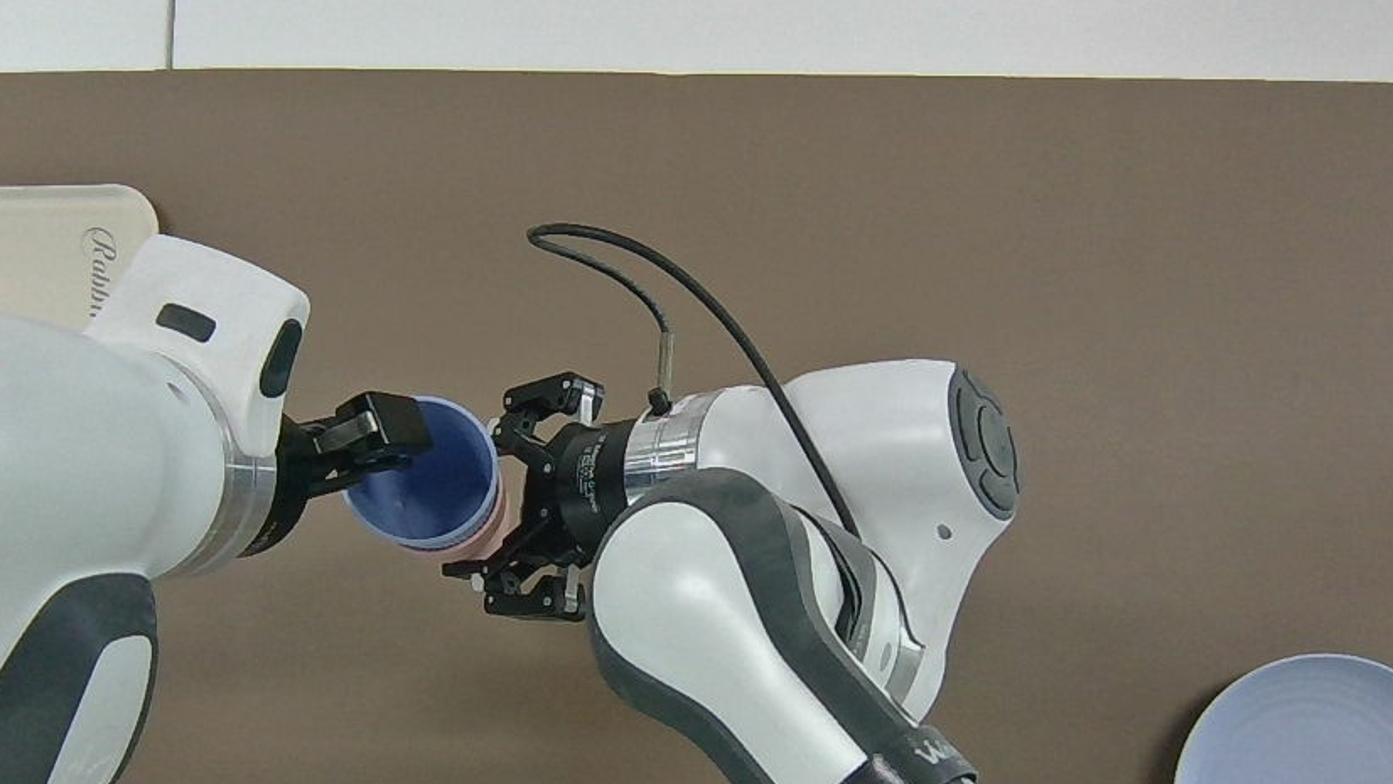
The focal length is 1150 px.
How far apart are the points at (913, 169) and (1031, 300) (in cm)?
13.6
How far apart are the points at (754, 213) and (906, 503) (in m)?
0.471
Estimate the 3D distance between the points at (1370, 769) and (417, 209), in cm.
81.7
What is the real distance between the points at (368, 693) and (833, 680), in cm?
52.8
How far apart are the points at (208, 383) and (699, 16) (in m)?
0.643
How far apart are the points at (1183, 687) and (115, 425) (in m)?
0.758
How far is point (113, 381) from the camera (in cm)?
35.5
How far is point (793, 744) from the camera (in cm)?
39.5
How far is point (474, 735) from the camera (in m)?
0.845
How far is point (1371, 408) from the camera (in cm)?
87.6
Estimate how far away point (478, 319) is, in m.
0.880
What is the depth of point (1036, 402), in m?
0.876
